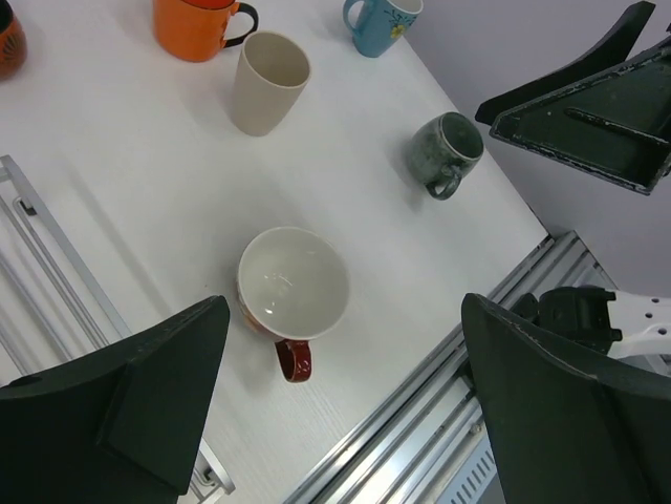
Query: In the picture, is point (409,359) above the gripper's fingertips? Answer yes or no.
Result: no
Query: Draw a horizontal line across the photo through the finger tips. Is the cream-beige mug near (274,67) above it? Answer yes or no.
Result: yes
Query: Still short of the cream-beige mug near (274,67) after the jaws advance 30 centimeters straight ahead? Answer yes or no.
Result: yes
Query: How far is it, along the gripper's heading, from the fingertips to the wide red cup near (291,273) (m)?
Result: 0.189 meters
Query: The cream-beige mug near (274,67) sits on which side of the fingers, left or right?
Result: left
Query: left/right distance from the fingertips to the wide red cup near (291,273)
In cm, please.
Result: left by 5.6 centimeters
